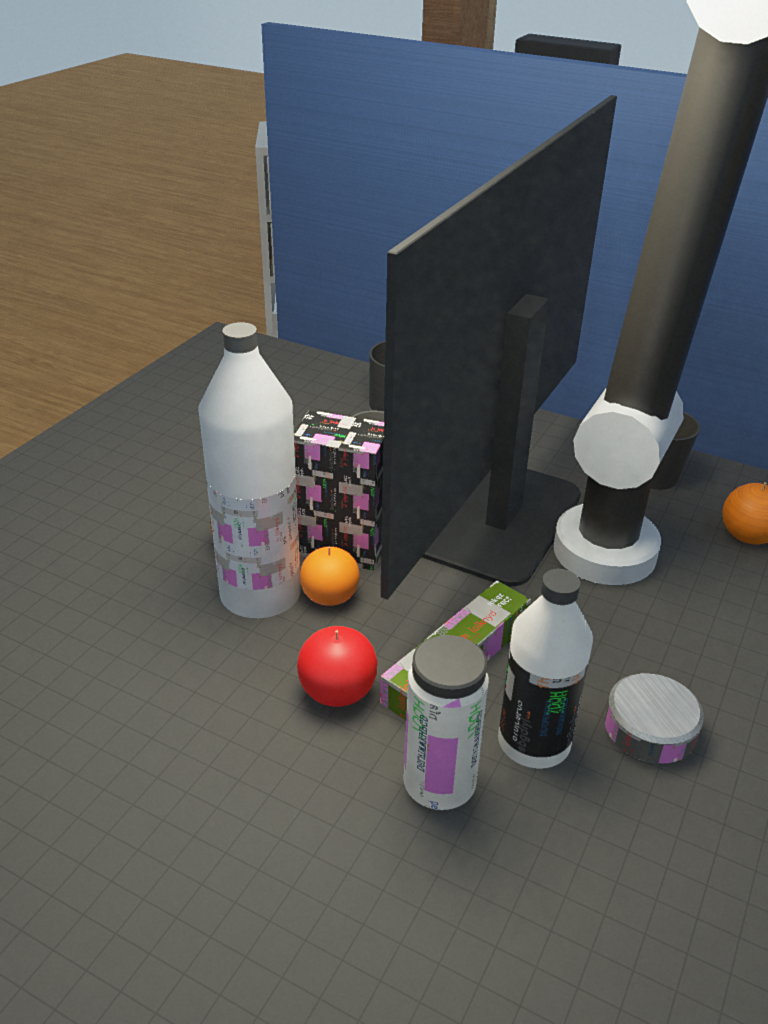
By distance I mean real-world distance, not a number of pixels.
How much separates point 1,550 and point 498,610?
0.569m

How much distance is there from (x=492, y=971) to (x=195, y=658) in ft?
1.364

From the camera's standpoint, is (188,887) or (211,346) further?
(211,346)

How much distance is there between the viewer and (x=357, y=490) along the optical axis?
3.299ft

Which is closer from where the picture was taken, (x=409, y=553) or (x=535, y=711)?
(x=535, y=711)

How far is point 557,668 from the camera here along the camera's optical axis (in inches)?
30.52

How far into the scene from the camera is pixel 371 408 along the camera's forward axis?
135.0 cm

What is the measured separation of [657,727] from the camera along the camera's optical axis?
33.33 inches

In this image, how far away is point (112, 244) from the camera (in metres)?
3.639

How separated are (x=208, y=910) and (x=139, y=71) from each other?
20.370 feet

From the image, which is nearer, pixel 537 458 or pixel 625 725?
pixel 625 725

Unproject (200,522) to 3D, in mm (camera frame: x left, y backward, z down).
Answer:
(219, -1132, 13)

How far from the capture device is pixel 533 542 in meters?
1.097

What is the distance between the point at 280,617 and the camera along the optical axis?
1.003 meters

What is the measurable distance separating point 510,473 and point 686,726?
34.5cm

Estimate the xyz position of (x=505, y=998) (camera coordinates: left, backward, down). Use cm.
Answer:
(-8.8, -68.7, 35.2)

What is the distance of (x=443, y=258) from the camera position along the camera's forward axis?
77.7 centimetres
